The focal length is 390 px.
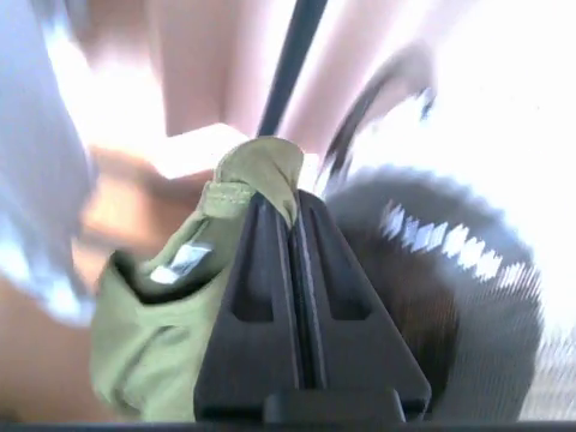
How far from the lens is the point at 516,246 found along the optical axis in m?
0.596

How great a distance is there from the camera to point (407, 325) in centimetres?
73.7

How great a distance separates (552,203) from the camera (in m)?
0.537

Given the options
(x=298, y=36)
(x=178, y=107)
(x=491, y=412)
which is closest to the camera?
(x=298, y=36)

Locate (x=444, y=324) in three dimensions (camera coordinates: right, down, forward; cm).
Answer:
(26.7, 18.6, 68.4)

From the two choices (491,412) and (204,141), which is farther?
(204,141)

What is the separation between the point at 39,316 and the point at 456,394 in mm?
676

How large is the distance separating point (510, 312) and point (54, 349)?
2.352ft

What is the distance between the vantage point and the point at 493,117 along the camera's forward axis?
0.426m

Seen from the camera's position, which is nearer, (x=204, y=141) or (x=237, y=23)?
(x=237, y=23)

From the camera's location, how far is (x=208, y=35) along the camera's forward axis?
1.816 feet

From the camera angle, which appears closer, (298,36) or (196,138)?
(298,36)

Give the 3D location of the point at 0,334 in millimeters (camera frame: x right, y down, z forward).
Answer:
(-478, 197, 604)

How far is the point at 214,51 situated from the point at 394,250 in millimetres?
467

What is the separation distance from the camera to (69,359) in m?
0.618

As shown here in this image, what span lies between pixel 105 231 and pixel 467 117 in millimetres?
617

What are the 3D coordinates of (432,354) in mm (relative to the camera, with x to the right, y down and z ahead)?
(241, 232, 667)

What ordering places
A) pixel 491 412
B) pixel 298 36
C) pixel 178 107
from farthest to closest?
pixel 178 107, pixel 491 412, pixel 298 36

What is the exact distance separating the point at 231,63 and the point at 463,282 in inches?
20.79

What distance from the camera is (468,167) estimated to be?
514 millimetres

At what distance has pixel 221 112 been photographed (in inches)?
29.18

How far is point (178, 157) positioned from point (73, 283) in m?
0.498

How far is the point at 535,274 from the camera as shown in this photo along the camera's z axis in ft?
1.863
